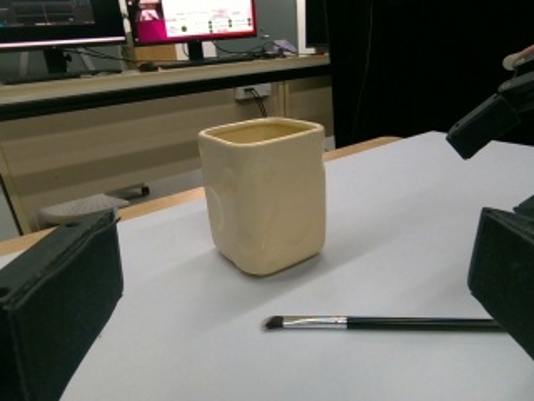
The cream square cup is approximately 9.7 cm in width.
